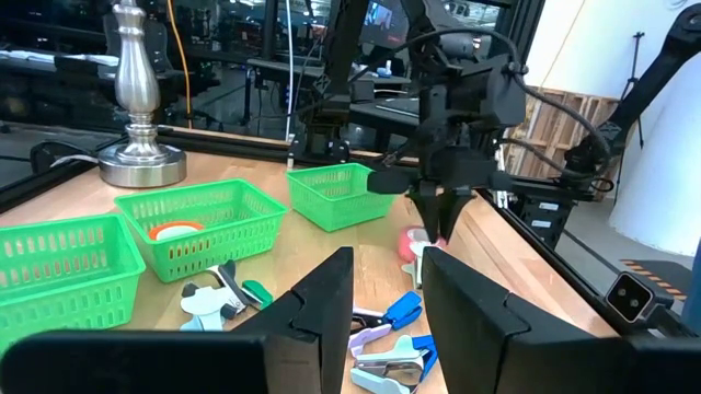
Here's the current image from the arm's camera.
- The green tray at x=71, y=263 within 20 centimetres of the fingers' ends? Write 1 for yes and 0 for no.
- 0
